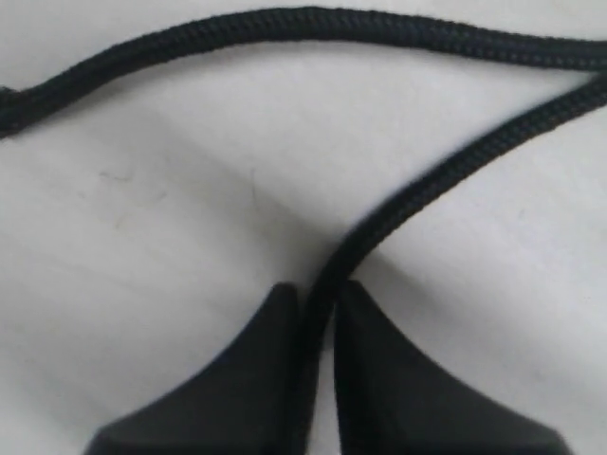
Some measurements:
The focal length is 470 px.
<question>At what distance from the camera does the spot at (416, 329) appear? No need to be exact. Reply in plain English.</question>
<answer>As far as I can tell, the spot at (416, 329) is 119 mm from the camera.</answer>
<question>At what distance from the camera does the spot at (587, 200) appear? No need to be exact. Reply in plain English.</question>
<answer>The spot at (587, 200) sits 113 mm from the camera.</answer>
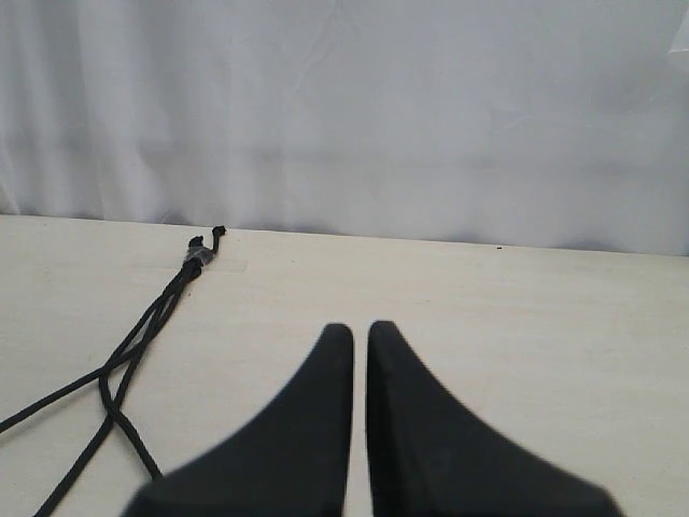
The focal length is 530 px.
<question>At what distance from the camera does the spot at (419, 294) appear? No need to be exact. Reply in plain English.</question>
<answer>As far as I can tell, the spot at (419, 294) is 604 mm from the camera.</answer>
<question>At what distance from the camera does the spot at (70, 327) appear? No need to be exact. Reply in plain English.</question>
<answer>The spot at (70, 327) sits 526 mm from the camera.</answer>
